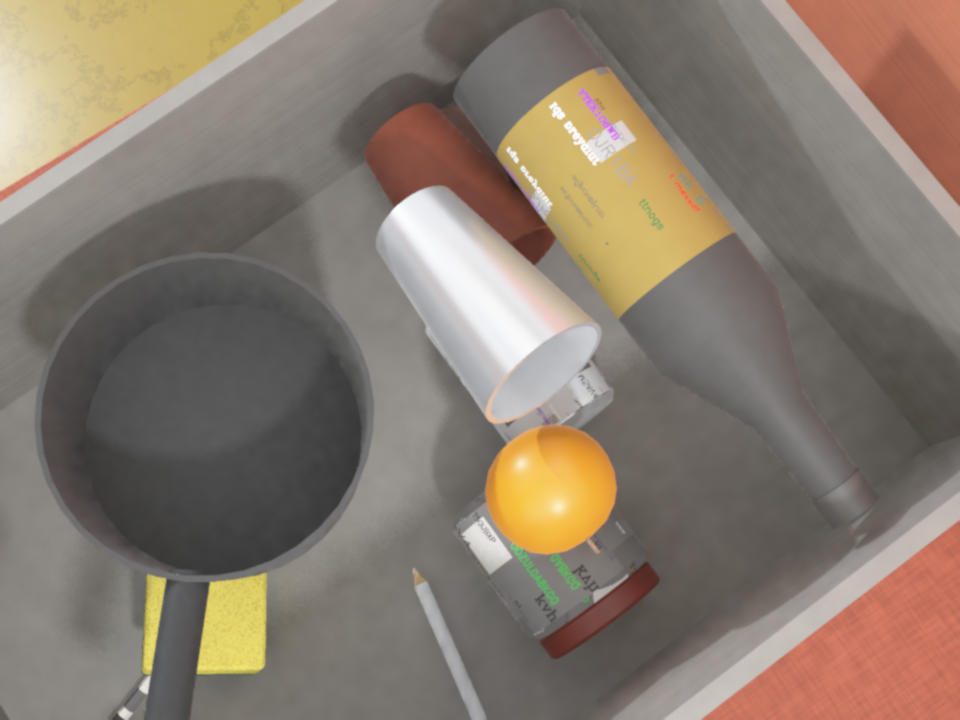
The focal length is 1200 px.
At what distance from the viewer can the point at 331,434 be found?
70.7cm

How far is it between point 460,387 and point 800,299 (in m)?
0.24

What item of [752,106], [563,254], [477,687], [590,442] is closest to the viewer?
[590,442]

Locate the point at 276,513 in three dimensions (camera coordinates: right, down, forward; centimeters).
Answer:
(-11.8, 8.9, 69.4)

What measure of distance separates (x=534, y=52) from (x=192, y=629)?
335 millimetres

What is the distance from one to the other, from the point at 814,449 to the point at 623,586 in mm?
150

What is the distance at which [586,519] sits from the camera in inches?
24.92

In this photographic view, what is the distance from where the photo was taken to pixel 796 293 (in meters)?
0.81

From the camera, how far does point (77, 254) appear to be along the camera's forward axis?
0.68 m

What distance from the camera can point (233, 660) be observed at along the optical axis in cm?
71.6

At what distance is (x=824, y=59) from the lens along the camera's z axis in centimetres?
60.8

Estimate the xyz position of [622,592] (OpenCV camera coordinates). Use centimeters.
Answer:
(8.2, 13.4, 68.9)

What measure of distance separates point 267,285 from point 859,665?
1.447 feet

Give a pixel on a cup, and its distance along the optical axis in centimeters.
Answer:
(485, 304), 59.2 centimeters

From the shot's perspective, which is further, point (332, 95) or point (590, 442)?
point (332, 95)

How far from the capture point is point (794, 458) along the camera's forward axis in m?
0.61

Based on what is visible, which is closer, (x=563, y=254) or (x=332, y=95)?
(x=332, y=95)

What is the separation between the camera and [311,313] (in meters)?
0.67
